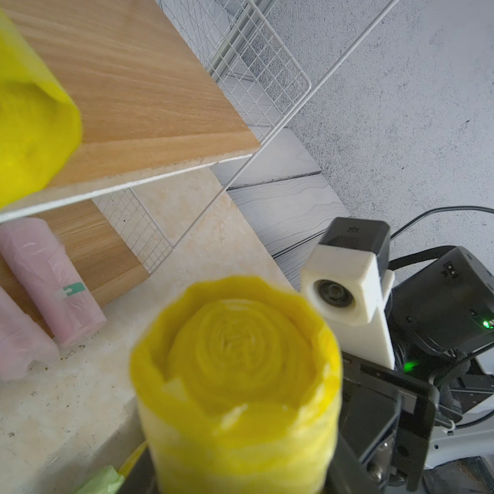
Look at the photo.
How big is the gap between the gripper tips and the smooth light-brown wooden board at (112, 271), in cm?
Close to 32.9 cm.
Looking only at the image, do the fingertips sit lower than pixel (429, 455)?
No.
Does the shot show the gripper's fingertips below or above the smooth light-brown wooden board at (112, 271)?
In the shot, the gripper's fingertips are below the smooth light-brown wooden board at (112, 271).
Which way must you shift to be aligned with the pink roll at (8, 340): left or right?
Left!
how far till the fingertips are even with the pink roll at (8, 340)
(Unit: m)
Approx. 0.112 m.
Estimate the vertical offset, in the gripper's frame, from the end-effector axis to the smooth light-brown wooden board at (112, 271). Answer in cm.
You'd move 9.2 cm down.
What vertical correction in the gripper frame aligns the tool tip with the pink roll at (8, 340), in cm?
It's 6.7 cm down.
